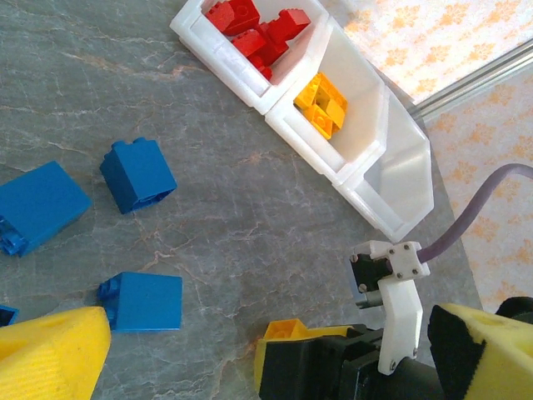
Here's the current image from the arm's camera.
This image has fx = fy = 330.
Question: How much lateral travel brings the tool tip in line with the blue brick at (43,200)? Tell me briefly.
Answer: 11.9 cm left to line up with the blue brick at (43,200).

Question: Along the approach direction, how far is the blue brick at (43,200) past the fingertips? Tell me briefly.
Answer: 8.5 cm in the pointing direction.

